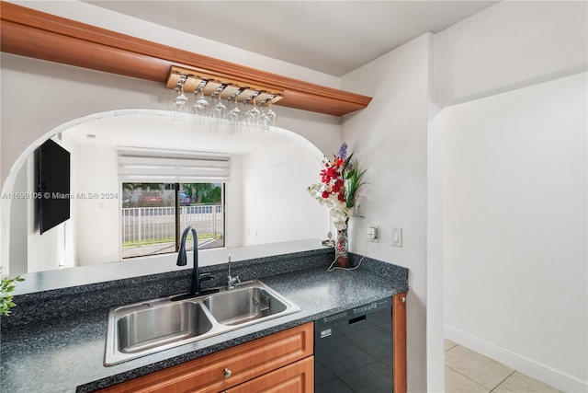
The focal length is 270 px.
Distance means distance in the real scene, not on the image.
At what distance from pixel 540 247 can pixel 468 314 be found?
87 cm

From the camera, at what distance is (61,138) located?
10.2ft

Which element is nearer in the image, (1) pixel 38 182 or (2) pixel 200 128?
(1) pixel 38 182

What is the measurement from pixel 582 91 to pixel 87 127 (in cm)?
497

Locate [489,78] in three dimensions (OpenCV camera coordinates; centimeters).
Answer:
(102, -61, 141)

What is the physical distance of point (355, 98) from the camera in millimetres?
1854

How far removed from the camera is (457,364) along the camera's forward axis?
2.24 meters

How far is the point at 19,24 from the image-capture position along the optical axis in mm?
1001

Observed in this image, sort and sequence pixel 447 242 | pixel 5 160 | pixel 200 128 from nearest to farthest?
1. pixel 5 160
2. pixel 447 242
3. pixel 200 128

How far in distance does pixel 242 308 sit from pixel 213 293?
0.71ft

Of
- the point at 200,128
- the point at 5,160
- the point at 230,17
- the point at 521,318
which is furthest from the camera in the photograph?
the point at 200,128

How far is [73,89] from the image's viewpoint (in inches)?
51.6

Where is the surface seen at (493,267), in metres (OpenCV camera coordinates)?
(1.70, 0.60, 2.30)

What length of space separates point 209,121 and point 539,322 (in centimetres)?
273

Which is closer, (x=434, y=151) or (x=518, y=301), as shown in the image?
(x=434, y=151)

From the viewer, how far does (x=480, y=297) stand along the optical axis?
2.38 metres

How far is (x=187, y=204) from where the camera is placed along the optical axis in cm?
586

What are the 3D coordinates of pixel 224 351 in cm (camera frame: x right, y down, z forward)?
(-28, 62, 109)

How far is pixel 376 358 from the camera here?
1.54 m

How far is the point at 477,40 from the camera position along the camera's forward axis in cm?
144

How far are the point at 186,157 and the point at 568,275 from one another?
5817 millimetres

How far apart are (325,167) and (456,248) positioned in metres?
1.54

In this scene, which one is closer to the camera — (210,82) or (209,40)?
(210,82)
